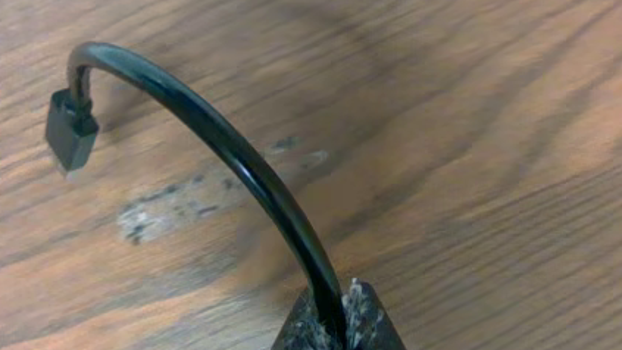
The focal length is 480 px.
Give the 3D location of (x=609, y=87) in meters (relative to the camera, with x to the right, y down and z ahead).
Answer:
(0.119, -0.035, 0.184)

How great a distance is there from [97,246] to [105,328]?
0.097 feet

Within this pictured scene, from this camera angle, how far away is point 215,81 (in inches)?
7.61

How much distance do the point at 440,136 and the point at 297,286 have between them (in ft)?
0.26

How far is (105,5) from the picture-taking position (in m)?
0.20

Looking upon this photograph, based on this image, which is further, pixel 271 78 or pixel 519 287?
pixel 271 78

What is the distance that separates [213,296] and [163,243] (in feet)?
0.09

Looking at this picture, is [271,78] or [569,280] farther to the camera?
[271,78]

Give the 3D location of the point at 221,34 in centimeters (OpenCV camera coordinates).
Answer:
(-3.7, -5.8, 19.8)

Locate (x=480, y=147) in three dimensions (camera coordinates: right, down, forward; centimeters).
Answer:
(6.5, -1.1, 18.1)

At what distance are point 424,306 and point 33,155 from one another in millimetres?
160

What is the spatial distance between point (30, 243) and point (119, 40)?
0.287ft

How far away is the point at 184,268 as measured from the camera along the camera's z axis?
0.18m

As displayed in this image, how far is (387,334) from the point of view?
0.07 meters

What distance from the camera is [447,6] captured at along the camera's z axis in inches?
7.72

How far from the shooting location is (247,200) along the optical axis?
0.18 m

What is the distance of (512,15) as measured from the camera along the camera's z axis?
19.4 cm

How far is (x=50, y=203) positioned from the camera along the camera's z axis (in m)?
0.18

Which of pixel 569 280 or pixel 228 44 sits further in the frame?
pixel 228 44

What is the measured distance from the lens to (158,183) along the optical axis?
0.18 metres

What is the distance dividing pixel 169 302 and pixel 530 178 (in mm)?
141
